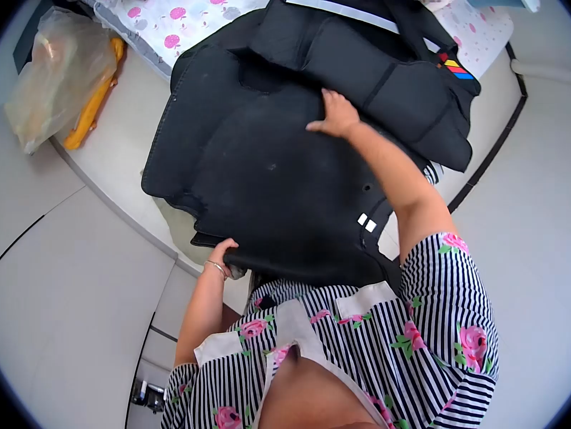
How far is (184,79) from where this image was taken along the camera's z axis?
0.43m

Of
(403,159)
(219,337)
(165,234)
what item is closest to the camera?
(219,337)

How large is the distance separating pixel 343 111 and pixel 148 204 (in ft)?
3.86

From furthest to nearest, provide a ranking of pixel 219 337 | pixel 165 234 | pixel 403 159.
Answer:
1. pixel 165 234
2. pixel 403 159
3. pixel 219 337

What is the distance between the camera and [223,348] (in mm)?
255

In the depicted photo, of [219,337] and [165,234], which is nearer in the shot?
[219,337]

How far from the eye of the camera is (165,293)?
0.97 metres

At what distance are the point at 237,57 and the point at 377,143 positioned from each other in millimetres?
416

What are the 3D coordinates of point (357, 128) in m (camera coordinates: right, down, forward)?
(0.147, -0.174, 0.405)

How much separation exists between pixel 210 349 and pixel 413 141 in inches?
28.29

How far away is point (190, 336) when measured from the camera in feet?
1.19

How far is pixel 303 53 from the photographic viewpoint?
421mm

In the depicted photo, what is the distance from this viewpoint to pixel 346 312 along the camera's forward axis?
0.832 ft

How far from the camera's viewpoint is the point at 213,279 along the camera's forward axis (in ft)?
1.53

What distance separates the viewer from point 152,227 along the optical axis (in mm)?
1169

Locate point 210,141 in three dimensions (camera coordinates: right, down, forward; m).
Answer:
(-0.213, -0.202, 0.568)

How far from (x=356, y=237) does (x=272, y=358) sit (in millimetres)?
570

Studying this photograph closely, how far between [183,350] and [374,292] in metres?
0.37

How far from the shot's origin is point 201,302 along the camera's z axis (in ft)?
1.38

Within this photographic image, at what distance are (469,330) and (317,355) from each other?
0.16 metres

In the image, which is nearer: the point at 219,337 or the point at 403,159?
the point at 219,337

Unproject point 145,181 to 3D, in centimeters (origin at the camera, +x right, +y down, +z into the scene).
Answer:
(-38.7, -8.7, 51.3)
